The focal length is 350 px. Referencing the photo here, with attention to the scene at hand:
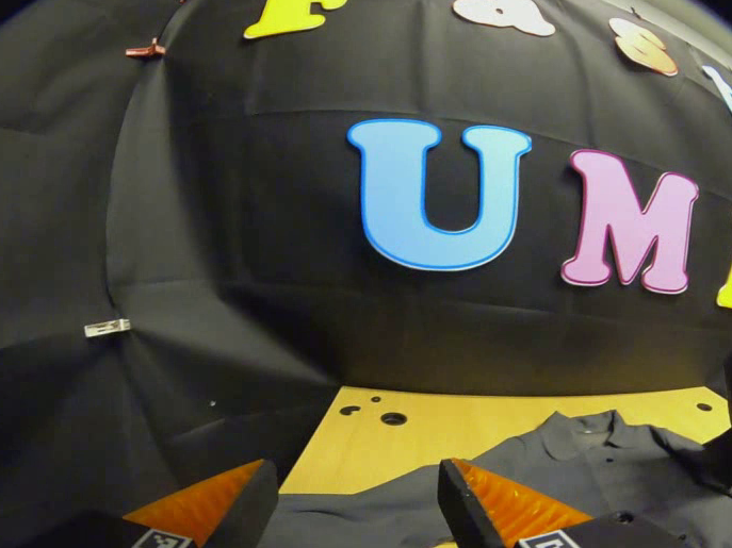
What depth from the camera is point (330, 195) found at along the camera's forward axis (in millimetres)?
613

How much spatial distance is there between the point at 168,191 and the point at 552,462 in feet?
3.065

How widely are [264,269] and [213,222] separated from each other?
157mm

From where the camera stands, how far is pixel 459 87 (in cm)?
54.4

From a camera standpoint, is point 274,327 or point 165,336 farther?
point 274,327

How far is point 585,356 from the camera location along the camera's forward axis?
0.631 m

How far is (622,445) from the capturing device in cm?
43.8

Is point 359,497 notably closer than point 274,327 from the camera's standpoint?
Yes

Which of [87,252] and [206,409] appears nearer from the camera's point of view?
[87,252]

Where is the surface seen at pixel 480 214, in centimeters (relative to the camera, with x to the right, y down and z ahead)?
(20.4, -12.5, 58.3)

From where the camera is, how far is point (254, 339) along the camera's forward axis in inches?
27.60

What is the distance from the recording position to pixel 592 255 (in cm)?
56.7

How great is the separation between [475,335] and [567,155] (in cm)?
45.5

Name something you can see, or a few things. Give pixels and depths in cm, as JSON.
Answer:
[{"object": "dark grey collared shirt", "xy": [607, 477], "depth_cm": 36.3}]

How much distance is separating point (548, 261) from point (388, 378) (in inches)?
17.82

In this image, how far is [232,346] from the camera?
674 millimetres

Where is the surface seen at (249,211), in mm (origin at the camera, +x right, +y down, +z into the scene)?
(-228, -146, 640)

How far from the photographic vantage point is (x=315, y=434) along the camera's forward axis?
1.864ft
